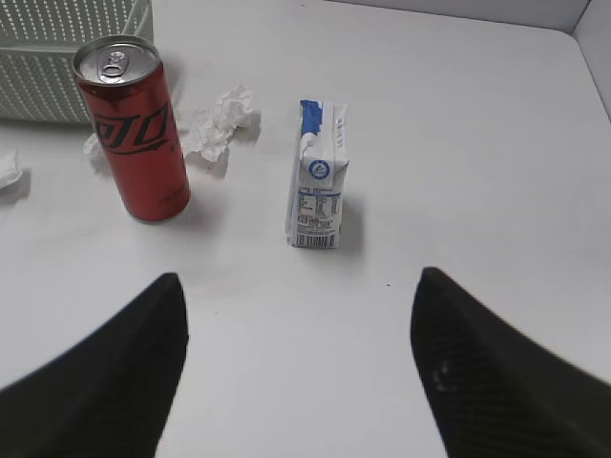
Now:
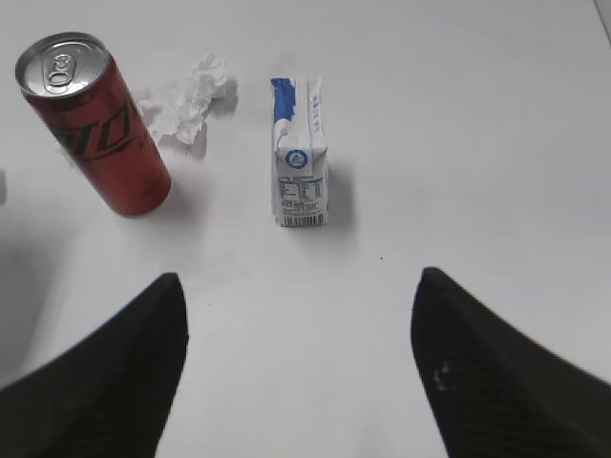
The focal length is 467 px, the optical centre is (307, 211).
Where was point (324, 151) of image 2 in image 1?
[345, 164]
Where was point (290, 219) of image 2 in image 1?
[303, 238]
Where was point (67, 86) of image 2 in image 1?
[118, 77]
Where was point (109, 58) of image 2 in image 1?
[159, 62]
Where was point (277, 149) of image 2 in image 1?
[302, 158]
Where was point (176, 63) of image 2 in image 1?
[206, 95]
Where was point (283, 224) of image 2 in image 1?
[294, 244]
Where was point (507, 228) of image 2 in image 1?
[512, 270]
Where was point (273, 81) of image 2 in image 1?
[302, 102]
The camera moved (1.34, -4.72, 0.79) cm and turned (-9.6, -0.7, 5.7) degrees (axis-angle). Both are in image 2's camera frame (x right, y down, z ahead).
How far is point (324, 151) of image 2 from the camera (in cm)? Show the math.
Same point in image 1: (345, 164)
Lens distortion: small
Without the rotation = (345, 164) rotated by (9.6, 0.7, -5.7) degrees = (343, 79)
Disparity in y = 79 - 151 = -72 px
Pixels from centre = 79 - 211 = -132 px
Depth = (focal length * move down - pixels from centre * move ahead) / disparity = (467 * (-4.72) - (-132) * 0.79) / (-72) = (-2204.24 - (-104.28)) / (-72) = -2099.96 / (-72) = 29.2 cm
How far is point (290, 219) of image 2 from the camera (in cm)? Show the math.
Same point in image 1: (303, 238)
Lens distortion: small
Without the rotation = (303, 238) rotated by (9.6, 0.7, -5.7) degrees = (308, 160)
Disparity in y = 160 - 219 = -59 px
Pixels from centre = 160 - 211 = -51 px
Depth = (focal length * move down - pixels from centre * move ahead) / disparity = (467 * (-4.72) - (-51) * 0.79) / (-59) = (-2204.24 - (-40.29)) / (-59) = -2163.95 / (-59) = 36.7 cm
